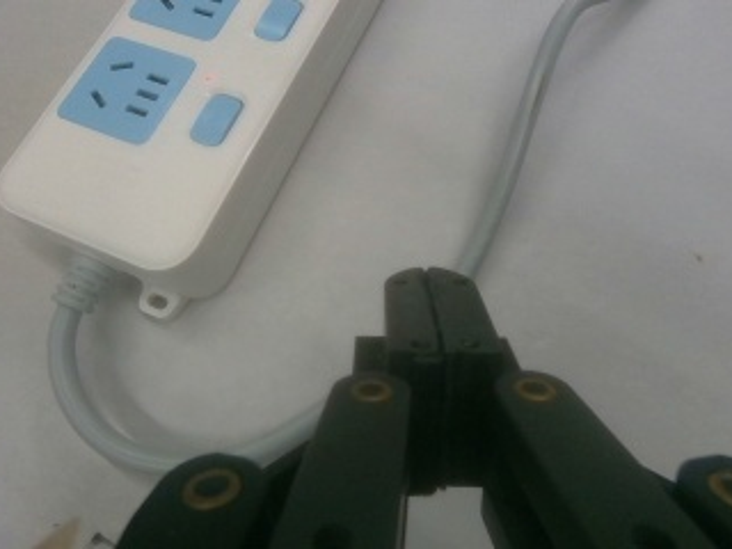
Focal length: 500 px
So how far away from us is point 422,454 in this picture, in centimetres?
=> around 8.1 cm
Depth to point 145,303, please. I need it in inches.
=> around 6.3 in
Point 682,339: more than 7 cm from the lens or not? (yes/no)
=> yes
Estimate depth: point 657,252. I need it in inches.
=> around 6.3 in
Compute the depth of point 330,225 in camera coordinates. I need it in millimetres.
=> around 170 mm
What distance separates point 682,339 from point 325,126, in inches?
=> around 5.5 in
